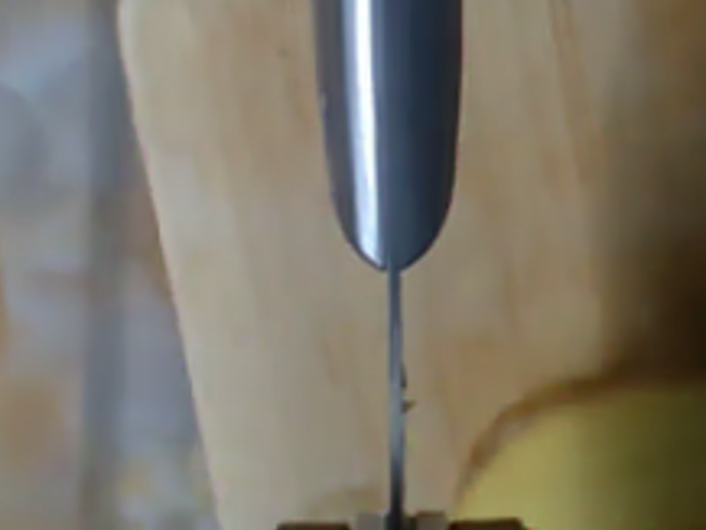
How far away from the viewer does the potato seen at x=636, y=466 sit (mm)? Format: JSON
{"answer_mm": 336}
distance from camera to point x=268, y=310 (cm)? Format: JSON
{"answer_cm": 34.2}
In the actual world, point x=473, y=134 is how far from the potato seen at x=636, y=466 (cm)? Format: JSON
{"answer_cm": 8.4}
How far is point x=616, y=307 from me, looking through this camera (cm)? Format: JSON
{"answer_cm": 34.2}
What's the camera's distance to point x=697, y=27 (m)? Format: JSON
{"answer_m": 0.330}
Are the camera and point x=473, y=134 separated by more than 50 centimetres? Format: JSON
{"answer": false}
